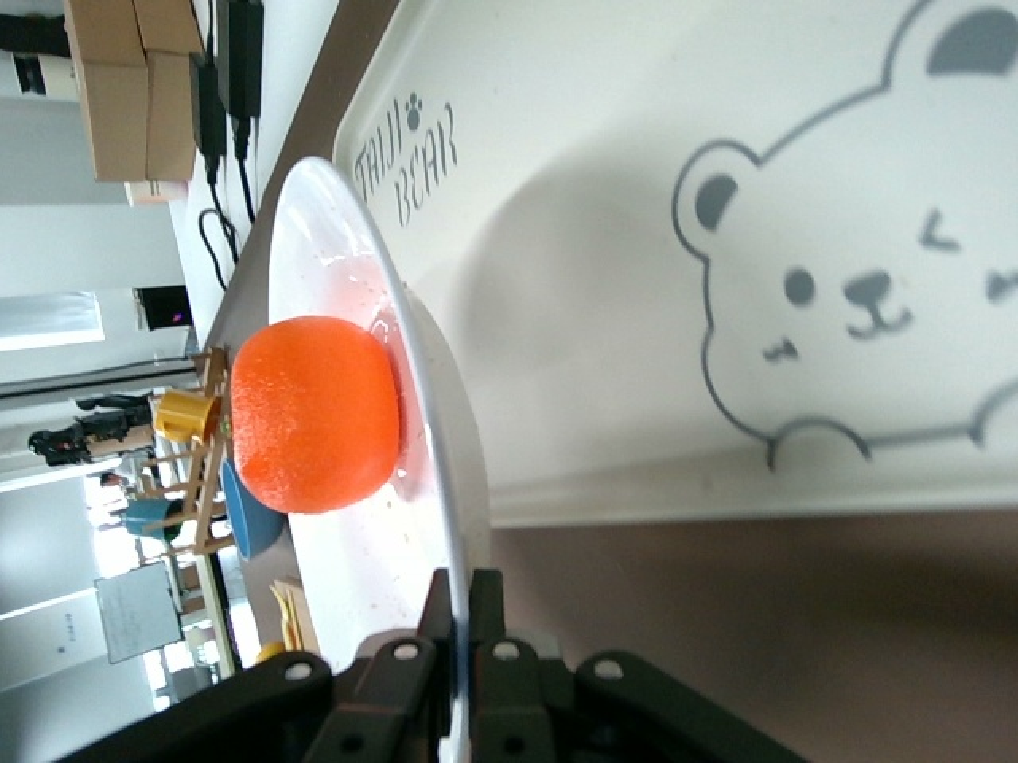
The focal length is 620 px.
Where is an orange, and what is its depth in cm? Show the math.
Location: (312, 385)
Edges: (314, 317), (314, 512)
Size in the image = 512 − 317 = 195 px
True size ≈ 6.9 cm
Depth = focal length × true size ÷ size in the image = 620 × 6.9 ÷ 195 = 21.9 cm
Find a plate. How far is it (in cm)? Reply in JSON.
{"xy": [369, 555], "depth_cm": 26.4}
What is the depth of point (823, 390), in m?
0.171
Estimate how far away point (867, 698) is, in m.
0.177
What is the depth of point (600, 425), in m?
0.250
